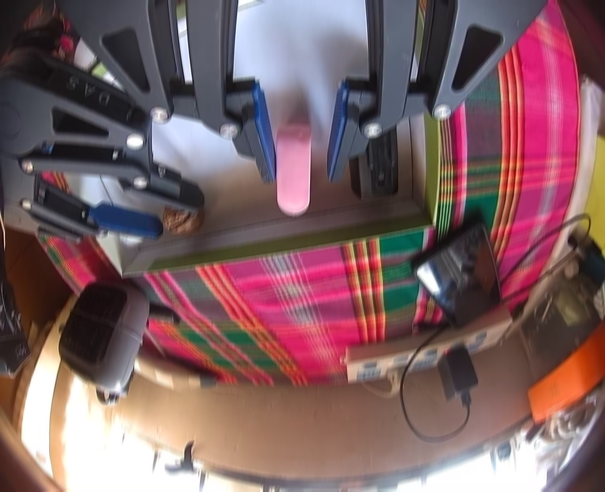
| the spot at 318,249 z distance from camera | 174 millimetres |
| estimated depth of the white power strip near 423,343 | 237 millimetres |
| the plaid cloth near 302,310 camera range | 214 millimetres |
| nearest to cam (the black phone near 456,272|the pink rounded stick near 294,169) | The pink rounded stick |
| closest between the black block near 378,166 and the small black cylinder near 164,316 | The black block |
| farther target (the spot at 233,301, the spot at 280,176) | The spot at 233,301 |
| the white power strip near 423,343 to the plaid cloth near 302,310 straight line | 163 millimetres |
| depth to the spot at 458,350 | 233 millimetres |
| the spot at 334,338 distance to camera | 254 millimetres |
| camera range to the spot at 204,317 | 239 millimetres |
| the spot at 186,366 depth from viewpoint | 343 millimetres |
